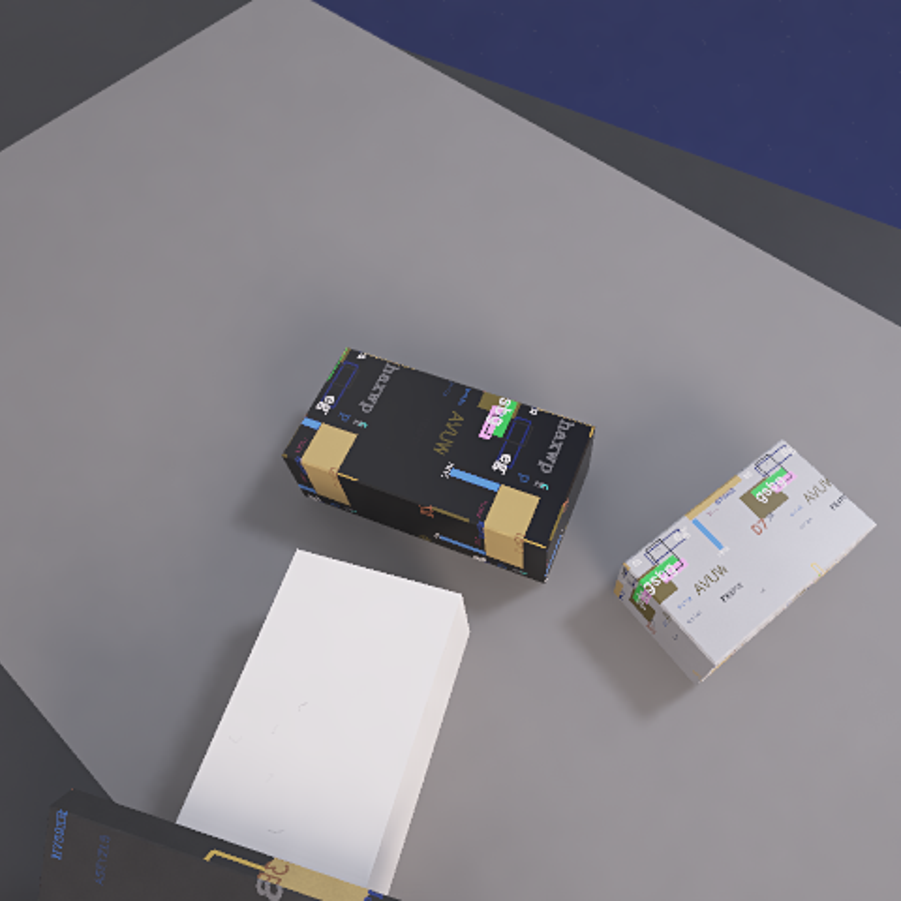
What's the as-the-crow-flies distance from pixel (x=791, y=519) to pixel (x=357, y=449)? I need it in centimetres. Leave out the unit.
16.7
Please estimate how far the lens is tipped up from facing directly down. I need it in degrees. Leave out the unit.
29
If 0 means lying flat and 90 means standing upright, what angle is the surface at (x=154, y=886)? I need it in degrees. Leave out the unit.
37
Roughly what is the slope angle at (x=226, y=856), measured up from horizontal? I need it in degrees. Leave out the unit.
52
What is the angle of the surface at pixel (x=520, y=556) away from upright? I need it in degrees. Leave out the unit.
0
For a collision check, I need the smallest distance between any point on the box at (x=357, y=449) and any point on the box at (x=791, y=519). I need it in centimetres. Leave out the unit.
2.7
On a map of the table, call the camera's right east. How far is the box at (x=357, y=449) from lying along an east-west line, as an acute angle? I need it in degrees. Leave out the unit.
23
